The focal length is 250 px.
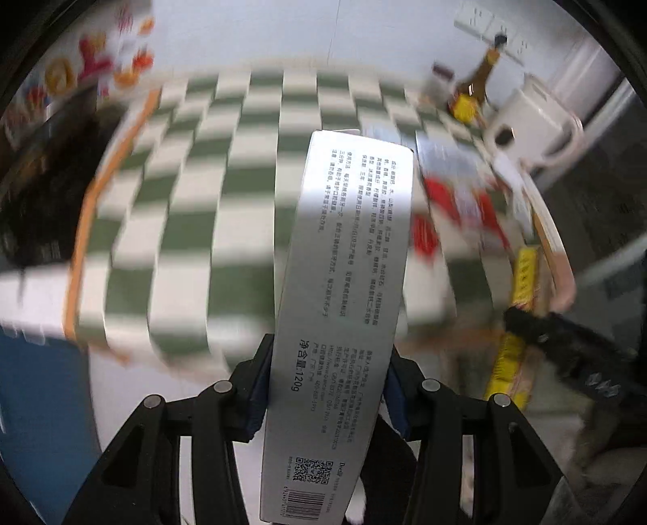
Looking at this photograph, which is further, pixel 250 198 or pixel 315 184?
pixel 250 198

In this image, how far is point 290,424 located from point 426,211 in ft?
1.181

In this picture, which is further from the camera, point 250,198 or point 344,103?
point 344,103

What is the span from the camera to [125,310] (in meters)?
0.241

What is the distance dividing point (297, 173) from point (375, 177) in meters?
0.279

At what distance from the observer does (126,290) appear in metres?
0.247

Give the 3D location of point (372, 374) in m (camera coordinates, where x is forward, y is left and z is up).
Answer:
(0.095, -0.020, -0.041)

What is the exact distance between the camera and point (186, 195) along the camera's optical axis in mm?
309

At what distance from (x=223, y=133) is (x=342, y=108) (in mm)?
251

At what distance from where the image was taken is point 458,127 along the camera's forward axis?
499 mm

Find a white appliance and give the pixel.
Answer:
(533,125)

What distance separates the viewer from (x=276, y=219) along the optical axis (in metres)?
0.314

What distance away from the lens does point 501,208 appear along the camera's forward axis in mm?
407

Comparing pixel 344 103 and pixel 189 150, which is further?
pixel 344 103

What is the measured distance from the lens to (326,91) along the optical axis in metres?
0.455

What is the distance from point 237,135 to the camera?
1.203 ft

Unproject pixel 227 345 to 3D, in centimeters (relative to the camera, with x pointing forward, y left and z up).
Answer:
(25.6, 10.9, -8.0)

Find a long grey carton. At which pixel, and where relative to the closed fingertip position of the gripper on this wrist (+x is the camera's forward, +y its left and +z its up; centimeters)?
[344,282], offset (-3.3, -0.8, 3.2)

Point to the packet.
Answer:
[523, 279]

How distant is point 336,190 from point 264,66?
1.998 feet
